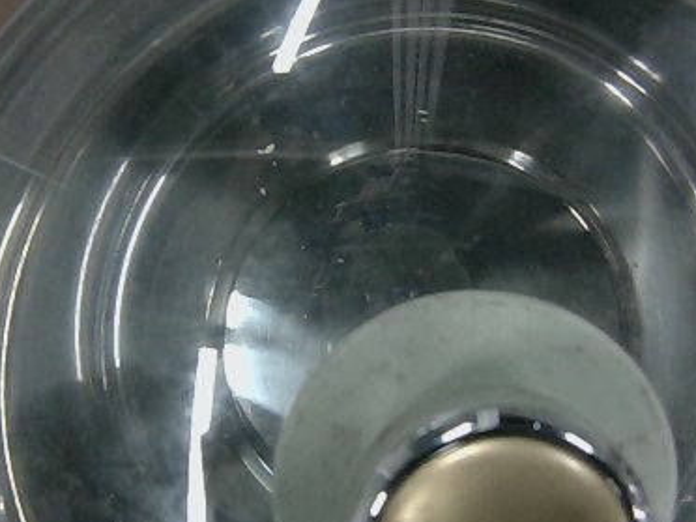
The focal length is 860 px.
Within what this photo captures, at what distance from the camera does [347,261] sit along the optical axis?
28.3 centimetres

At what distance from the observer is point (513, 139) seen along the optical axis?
0.267 meters

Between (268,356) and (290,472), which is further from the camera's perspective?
(268,356)

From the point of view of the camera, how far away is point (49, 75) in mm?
181

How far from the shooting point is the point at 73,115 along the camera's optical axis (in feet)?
0.626

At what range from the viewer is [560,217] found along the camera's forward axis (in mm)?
277

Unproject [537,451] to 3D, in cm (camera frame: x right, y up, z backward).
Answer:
(2.7, -2.7, -12.0)

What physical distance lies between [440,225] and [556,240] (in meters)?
0.038

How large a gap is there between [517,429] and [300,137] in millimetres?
161

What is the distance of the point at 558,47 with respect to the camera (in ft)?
0.764

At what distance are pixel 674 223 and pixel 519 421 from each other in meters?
0.159

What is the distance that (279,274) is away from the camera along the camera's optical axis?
11.16 inches

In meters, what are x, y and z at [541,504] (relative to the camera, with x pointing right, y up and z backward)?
(0.027, -0.034, -0.120)

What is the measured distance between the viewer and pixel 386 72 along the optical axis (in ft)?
0.815

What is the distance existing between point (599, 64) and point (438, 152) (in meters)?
0.059

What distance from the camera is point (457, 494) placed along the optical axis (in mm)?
120

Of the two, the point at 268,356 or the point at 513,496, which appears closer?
the point at 513,496

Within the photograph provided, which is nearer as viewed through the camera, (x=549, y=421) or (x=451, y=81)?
(x=549, y=421)

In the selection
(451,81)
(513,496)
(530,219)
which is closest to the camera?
(513,496)

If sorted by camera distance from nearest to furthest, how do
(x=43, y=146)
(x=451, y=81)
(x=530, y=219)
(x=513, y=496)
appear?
(x=513, y=496) → (x=43, y=146) → (x=451, y=81) → (x=530, y=219)

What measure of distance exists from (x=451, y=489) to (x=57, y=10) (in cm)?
12.0

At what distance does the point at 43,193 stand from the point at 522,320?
11.6 centimetres

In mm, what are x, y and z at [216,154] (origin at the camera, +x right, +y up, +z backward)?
(-39, 32, -259)
